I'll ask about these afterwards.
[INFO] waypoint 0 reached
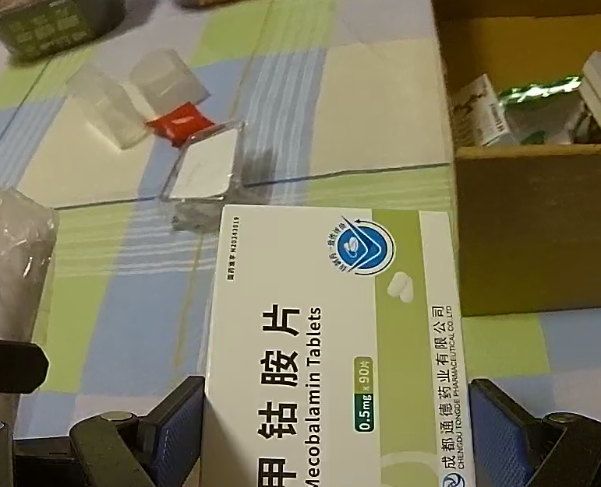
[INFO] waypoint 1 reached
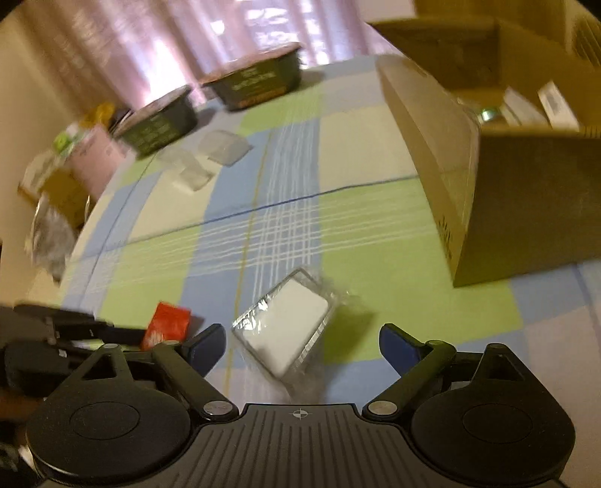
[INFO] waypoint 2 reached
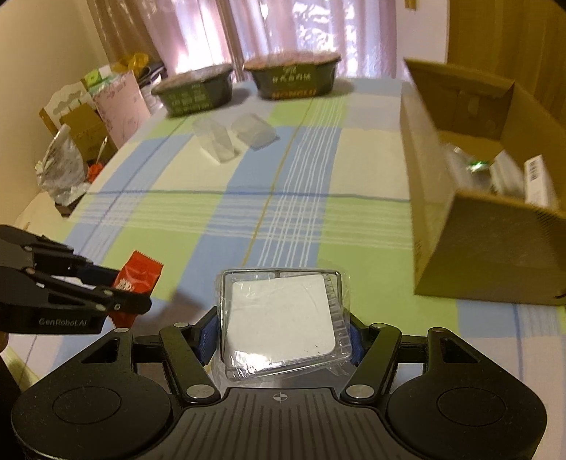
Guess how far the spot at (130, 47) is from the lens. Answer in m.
approx. 1.289 m
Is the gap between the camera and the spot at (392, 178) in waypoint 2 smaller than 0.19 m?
nope
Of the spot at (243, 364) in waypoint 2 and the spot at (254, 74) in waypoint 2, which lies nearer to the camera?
the spot at (243, 364) in waypoint 2
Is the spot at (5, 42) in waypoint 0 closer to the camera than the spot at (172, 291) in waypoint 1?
nope
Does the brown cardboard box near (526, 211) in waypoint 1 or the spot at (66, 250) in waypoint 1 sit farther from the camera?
the spot at (66, 250) in waypoint 1
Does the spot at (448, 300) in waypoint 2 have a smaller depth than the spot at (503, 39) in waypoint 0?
yep
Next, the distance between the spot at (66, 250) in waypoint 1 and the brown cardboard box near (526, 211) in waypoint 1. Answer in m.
approx. 1.329 m
